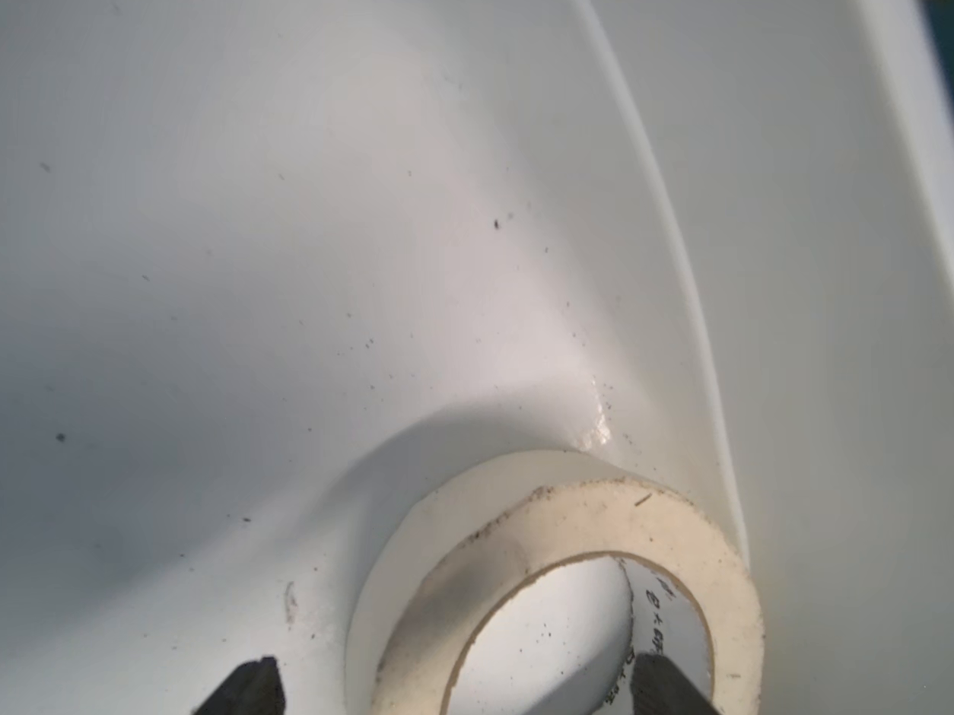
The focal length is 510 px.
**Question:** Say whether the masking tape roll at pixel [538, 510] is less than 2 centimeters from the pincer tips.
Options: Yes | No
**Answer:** No

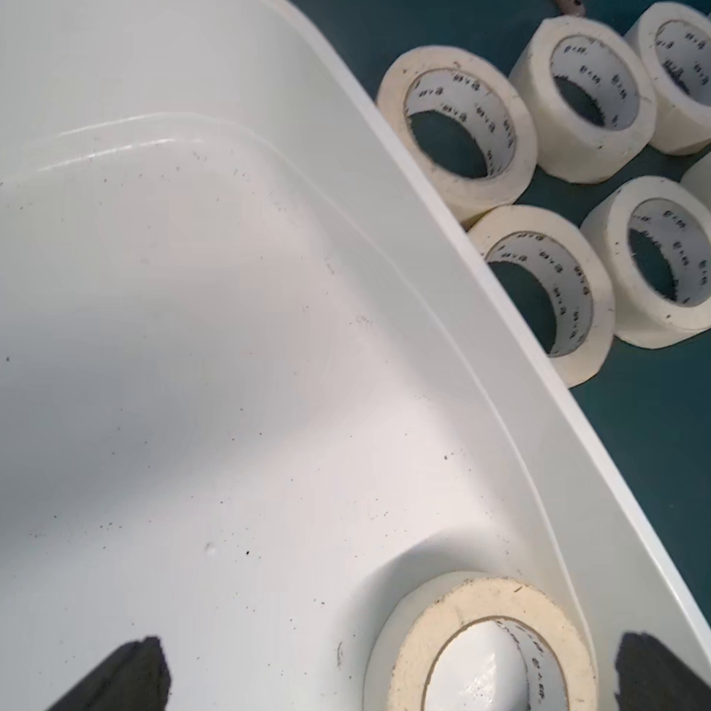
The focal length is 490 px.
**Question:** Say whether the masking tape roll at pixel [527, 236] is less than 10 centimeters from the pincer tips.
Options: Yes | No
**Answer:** No

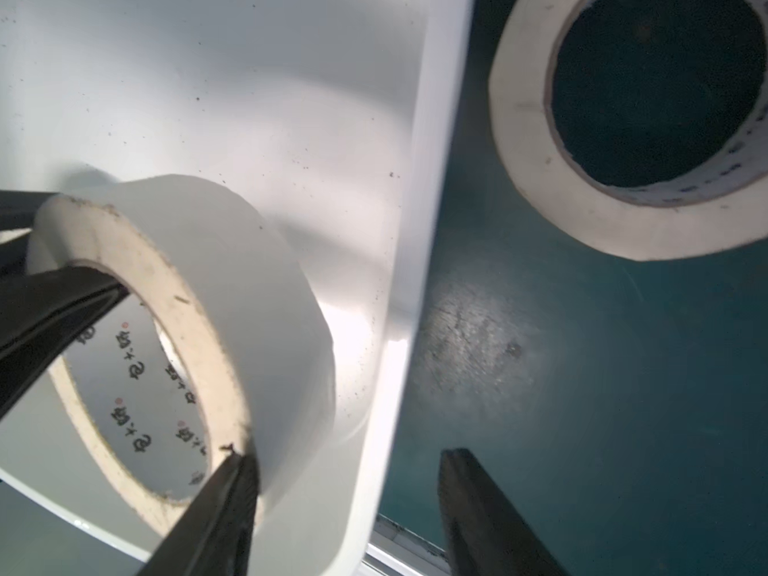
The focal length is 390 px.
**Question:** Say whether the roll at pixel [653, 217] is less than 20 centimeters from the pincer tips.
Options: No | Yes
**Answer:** Yes

